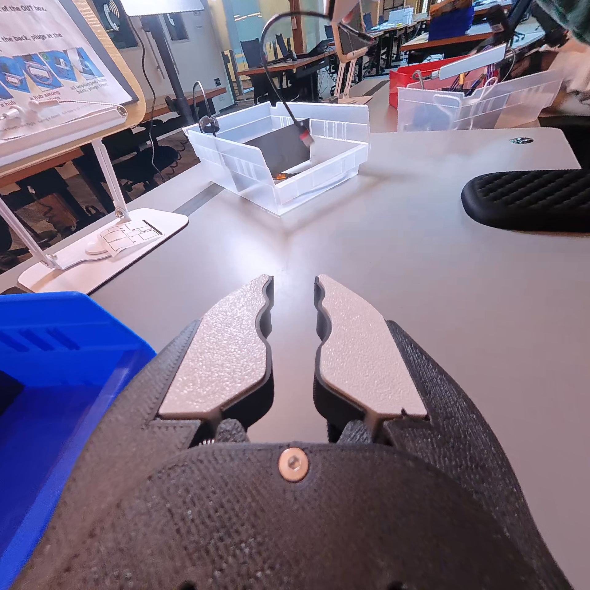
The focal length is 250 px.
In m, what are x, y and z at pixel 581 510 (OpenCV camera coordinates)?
(0.150, 0.113, 0.130)

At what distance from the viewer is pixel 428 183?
0.399 metres

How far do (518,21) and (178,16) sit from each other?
5667mm

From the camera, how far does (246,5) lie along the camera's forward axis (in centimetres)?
464.3

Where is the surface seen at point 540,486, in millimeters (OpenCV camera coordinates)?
(138, 107, 138)

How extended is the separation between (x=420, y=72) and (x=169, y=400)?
100.3 cm

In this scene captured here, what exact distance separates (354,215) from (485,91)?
0.476 m

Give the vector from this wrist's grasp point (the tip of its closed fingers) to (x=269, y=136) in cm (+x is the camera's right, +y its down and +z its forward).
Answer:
(-4.6, -28.1, 30.8)

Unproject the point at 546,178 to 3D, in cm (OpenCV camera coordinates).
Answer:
(32.6, -15.1, 32.1)

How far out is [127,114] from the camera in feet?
1.162

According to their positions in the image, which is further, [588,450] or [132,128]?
[132,128]

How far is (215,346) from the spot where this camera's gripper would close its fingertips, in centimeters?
7.2

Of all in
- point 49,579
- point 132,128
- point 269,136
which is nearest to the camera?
point 49,579

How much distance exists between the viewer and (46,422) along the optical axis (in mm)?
205

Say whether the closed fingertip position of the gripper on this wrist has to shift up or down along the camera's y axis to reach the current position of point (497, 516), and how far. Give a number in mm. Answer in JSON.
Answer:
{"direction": "down", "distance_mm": 51}

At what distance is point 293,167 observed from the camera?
52.1cm

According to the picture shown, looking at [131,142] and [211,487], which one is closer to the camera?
[211,487]

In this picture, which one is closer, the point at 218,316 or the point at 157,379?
the point at 157,379

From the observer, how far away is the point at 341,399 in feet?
0.221

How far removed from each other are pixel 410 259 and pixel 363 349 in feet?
0.772

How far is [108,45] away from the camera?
0.339m

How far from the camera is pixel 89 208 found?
1746mm

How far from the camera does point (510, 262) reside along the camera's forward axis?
0.257m

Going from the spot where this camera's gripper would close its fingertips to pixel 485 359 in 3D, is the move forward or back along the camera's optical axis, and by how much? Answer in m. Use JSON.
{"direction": "forward", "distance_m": 0.047}

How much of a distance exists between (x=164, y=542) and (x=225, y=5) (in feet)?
23.624

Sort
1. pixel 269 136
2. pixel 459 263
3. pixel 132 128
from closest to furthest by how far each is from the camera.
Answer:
1. pixel 459 263
2. pixel 269 136
3. pixel 132 128

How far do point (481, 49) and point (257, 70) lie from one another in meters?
2.887
